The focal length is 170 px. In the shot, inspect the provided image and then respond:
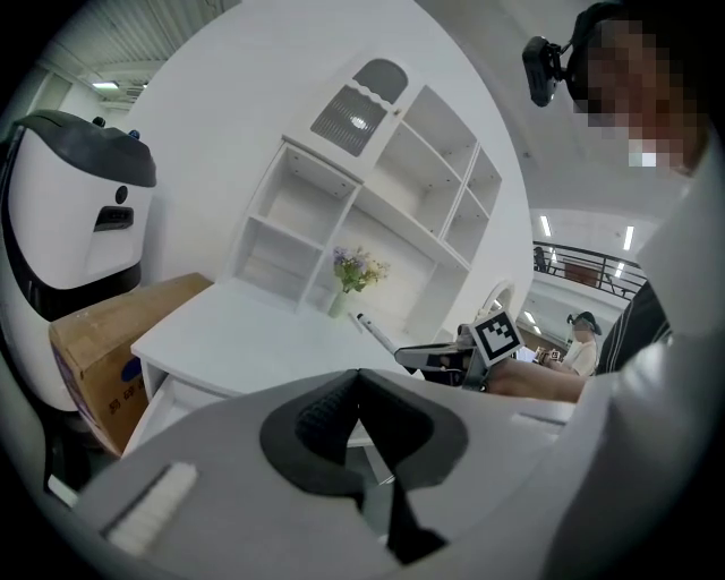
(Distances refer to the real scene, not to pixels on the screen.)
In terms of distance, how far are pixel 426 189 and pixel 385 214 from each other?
0.40m

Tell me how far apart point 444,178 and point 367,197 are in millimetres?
436

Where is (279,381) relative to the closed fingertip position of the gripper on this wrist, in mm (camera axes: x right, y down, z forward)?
(-156, 121, 169)

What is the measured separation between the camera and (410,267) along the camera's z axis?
0.99 meters

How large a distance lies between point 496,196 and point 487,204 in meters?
0.07

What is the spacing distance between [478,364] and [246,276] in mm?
790

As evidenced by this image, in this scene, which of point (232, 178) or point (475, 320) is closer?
point (232, 178)

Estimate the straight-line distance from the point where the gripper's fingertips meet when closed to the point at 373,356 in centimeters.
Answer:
50.2

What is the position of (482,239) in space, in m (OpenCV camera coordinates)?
(0.670, -0.263, 0.796)

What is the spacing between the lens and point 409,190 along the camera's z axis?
0.84 m

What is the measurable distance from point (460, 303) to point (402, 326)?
576 millimetres

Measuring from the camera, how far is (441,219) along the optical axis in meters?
0.71

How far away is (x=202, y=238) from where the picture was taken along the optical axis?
0.60 metres

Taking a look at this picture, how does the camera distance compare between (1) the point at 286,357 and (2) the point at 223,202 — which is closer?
(1) the point at 286,357

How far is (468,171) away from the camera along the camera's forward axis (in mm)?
659

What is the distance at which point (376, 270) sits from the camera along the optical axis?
70.6 centimetres

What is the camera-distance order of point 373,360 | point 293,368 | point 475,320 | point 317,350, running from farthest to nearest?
point 475,320, point 373,360, point 317,350, point 293,368

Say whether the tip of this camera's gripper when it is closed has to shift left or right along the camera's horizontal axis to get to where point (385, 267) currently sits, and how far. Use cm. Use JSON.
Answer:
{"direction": "right", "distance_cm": 11.5}

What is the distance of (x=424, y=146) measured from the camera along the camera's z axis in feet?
1.87

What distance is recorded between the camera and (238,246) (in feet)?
1.56

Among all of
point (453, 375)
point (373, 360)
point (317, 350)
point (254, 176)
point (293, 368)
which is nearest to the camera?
point (453, 375)

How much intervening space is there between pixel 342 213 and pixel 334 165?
0.16 meters

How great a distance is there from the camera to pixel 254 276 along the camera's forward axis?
27.08 inches

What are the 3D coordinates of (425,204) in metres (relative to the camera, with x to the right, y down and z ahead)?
(0.363, -0.456, 0.846)

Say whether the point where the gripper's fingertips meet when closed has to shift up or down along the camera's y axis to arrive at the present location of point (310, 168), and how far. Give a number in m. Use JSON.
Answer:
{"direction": "up", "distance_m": 0.476}

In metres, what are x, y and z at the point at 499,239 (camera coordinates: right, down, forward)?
(1.249, -0.430, 1.245)
